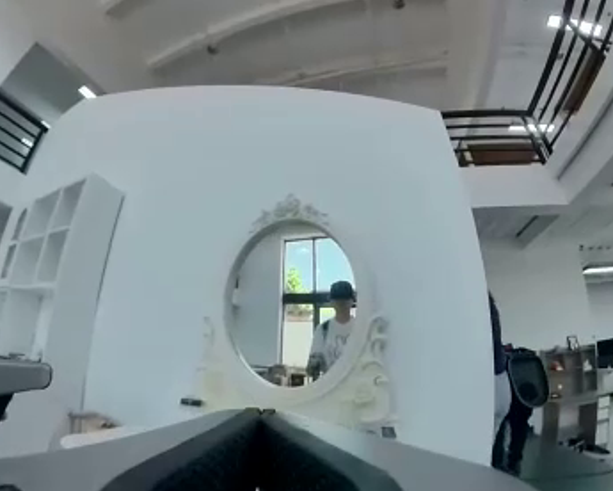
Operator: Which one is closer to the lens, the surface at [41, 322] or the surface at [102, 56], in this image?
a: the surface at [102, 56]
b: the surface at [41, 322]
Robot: b
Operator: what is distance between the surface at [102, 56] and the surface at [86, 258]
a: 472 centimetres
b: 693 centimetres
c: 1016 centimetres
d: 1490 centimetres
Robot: a
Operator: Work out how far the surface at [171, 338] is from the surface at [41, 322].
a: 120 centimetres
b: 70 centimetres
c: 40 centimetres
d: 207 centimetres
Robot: a
